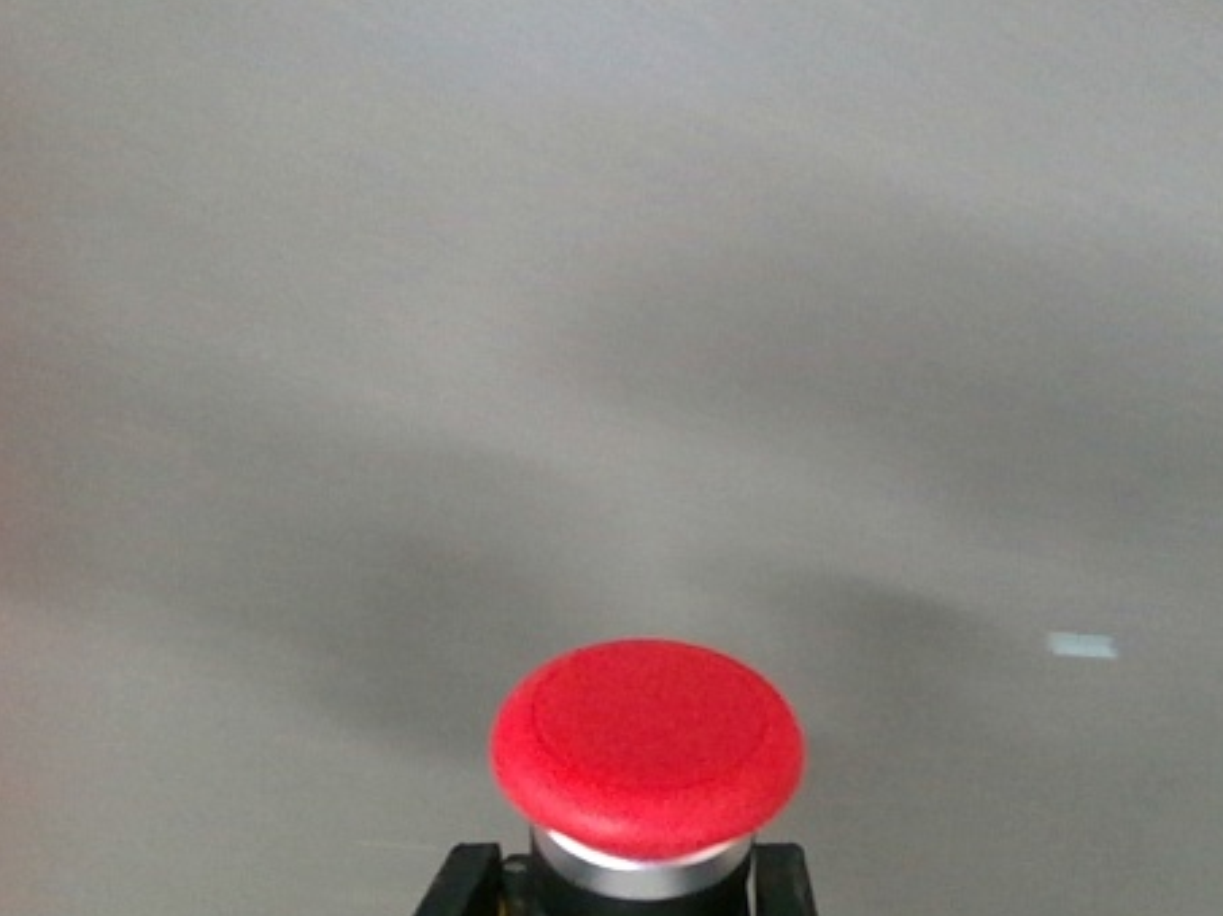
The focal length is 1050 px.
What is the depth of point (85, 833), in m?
0.280
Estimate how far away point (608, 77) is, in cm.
18.2
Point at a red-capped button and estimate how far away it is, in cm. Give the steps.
Position in the image: (651, 749)
Opposite edges: (492, 749), (803, 749)
Size in pixels = 803 − 492 = 311 px
True size ≈ 3.8 cm
Depth = focal length × true size / size in pixels = 1050 × 3.8 / 311 = 12.8 cm
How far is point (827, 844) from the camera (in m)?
0.251
